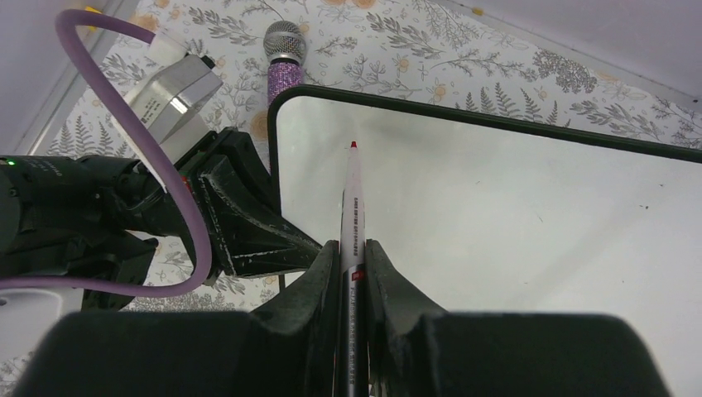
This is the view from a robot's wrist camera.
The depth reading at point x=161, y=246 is forty-three centimetres.
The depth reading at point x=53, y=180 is twenty-one centimetres.
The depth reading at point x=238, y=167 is twenty-five centimetres.
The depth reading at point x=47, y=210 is twenty centimetres.
